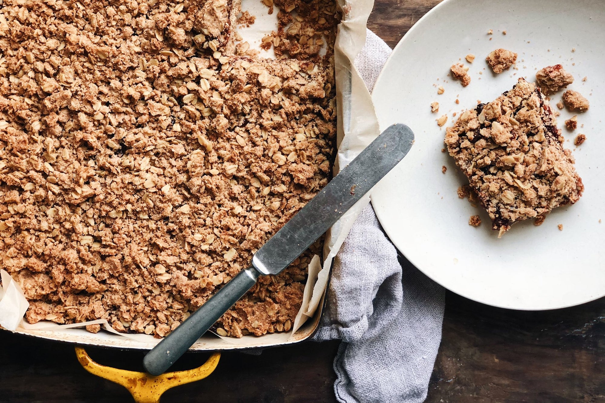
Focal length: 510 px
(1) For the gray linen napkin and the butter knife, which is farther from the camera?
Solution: gray linen napkin
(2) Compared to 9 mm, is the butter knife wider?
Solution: Yes
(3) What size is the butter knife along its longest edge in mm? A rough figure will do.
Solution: 234
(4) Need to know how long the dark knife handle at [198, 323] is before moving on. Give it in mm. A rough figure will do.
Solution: 94
